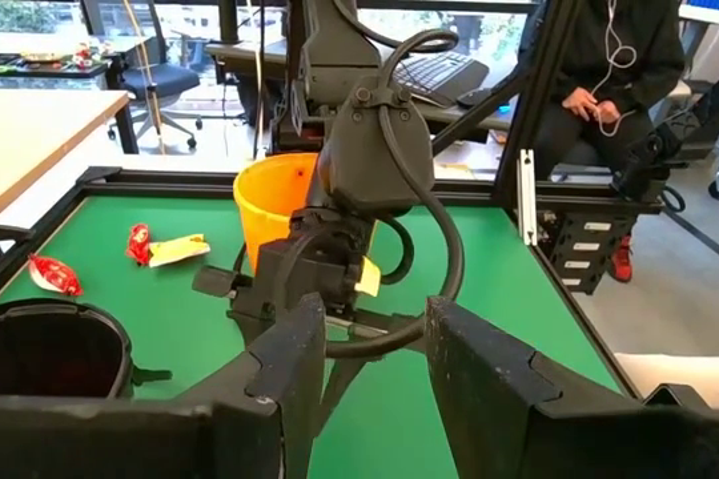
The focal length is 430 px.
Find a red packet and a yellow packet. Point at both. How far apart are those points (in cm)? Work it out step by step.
Red packet: at (53, 274), depth: about 53.7 cm
Yellow packet: at (187, 246), depth: about 59.0 cm
Gap in the image plane: about 15.6 cm
Depth gap = 59.0 - 53.7 = 5.3 cm
Straight-line distance = sqrt(gap in the image plane^2 + depth gap^2) = sqrt(15.6^2 + 5.3^2) = 16.5 cm
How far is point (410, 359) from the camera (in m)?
0.470
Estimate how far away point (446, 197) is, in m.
0.748
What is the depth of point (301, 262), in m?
0.254
